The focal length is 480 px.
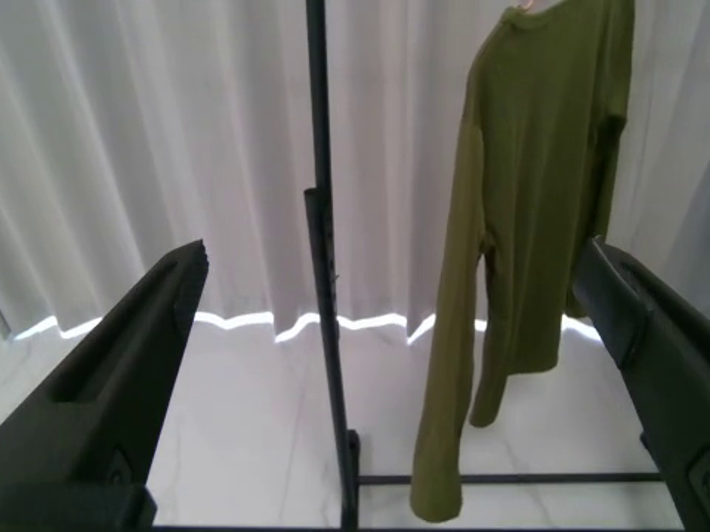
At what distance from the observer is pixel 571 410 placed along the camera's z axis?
1233mm

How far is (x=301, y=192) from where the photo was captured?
4.421ft

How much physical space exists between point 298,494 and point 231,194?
0.788m

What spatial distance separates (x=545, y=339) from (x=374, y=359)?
0.761 m

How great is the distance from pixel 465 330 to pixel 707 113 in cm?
111.0

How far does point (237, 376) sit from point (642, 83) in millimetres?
1286

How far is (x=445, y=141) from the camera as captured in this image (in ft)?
4.016

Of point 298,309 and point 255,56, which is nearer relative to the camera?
point 255,56

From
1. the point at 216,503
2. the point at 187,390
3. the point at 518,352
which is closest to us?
the point at 518,352

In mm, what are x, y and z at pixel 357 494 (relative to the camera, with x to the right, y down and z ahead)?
(4, 503, 1050)

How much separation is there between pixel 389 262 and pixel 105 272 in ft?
2.838

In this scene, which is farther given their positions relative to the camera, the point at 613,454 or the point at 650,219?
the point at 650,219

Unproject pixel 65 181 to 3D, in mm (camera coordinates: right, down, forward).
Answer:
(-789, -232, 1293)

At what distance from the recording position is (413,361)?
139.6 cm

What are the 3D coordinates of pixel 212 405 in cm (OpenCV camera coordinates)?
(-38.5, 37.7, 128.4)

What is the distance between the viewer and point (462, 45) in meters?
1.114

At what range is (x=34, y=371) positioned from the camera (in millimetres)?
1401

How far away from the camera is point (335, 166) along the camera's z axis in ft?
4.257

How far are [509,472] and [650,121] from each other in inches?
36.07

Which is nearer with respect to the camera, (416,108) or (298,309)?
(416,108)

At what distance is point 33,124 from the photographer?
1201mm

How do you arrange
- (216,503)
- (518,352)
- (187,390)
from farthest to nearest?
(187,390)
(216,503)
(518,352)

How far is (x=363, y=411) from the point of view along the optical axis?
125.5 centimetres
